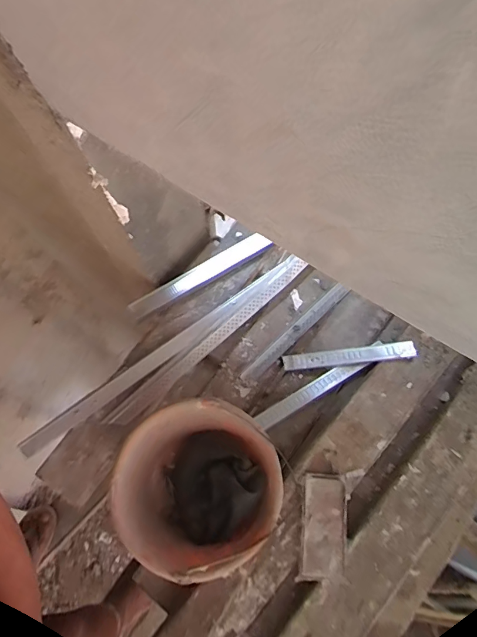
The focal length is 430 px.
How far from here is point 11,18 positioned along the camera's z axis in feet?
1.158

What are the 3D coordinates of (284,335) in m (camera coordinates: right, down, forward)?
(0.095, 0.036, 0.897)

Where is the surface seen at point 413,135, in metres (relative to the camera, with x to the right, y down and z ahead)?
(0.084, -0.088, 0.204)

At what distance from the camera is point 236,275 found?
3.082ft

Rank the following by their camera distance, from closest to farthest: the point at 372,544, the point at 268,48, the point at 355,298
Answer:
1. the point at 268,48
2. the point at 372,544
3. the point at 355,298

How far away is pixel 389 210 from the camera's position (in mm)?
258

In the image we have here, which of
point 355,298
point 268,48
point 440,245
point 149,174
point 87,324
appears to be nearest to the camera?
point 268,48

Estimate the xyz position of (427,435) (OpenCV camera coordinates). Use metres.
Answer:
(0.338, 0.208, 0.769)

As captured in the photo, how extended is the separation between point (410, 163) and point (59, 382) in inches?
93.00

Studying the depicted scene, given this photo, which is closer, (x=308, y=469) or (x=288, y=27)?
(x=288, y=27)

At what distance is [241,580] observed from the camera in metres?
0.713

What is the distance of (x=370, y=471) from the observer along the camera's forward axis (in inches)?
31.17

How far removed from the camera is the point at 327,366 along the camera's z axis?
33.06 inches

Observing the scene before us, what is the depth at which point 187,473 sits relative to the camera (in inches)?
28.84

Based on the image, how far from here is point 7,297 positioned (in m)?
1.529

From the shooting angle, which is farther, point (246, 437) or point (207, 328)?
point (207, 328)

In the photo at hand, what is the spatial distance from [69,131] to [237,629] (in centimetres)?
76.1

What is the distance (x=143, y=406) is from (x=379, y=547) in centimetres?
48.6

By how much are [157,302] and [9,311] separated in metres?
0.971

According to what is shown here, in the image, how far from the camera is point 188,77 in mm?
268

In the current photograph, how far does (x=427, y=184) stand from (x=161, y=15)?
0.567 ft

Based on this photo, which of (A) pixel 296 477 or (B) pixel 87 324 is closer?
(A) pixel 296 477

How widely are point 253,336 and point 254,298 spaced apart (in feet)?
0.275
